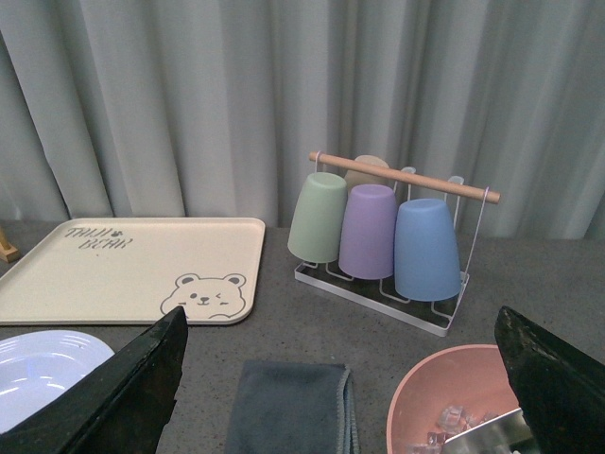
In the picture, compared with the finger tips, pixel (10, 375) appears lower.
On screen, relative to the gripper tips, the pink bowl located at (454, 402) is lower.
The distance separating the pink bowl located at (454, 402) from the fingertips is 0.30 m.
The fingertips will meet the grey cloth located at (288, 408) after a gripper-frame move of 0.02 m to the left, 0.27 m down and 0.16 m forward.
